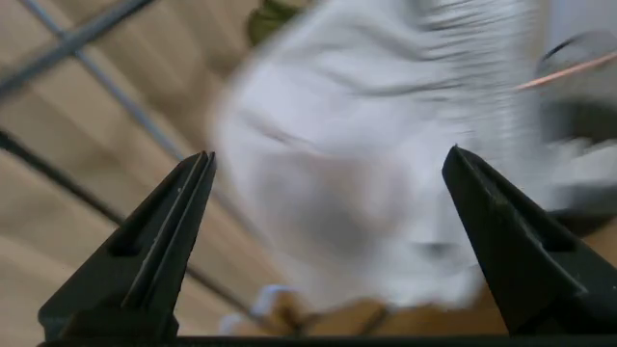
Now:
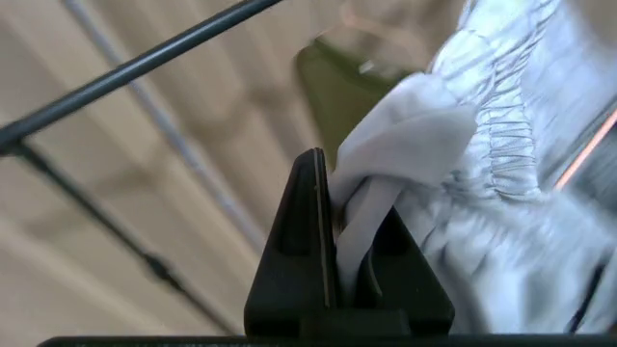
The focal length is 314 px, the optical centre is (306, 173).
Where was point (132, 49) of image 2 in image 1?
[79, 20]
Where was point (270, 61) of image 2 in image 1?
[224, 25]
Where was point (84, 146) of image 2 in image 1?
[42, 128]
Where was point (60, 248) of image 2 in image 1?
[32, 237]
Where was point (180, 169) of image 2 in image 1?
[147, 143]
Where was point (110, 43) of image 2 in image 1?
[53, 15]
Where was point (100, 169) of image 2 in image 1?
[63, 150]
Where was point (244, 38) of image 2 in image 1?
[195, 2]
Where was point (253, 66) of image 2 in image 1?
[207, 32]
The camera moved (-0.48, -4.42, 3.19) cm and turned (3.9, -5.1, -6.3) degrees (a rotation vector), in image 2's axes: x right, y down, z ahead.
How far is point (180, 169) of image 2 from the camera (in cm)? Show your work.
Same point in image 1: (147, 143)
Lens distortion: small
Without the rotation = (147, 143) rotated by (-3.9, 5.1, 6.3) degrees = (184, 150)
Disparity in y = 150 − 169 = -19 px
Pixels from centre = 150 − 173 = -23 px
Depth = (focal length × move down − pixels from centre × move ahead) / disparity = (314 × (-4.42) − (-23) × 3.19) / (-19) = (-1387.88 − (-73.37)) / (-19) = -1314.51 / (-19) = 69.2 cm
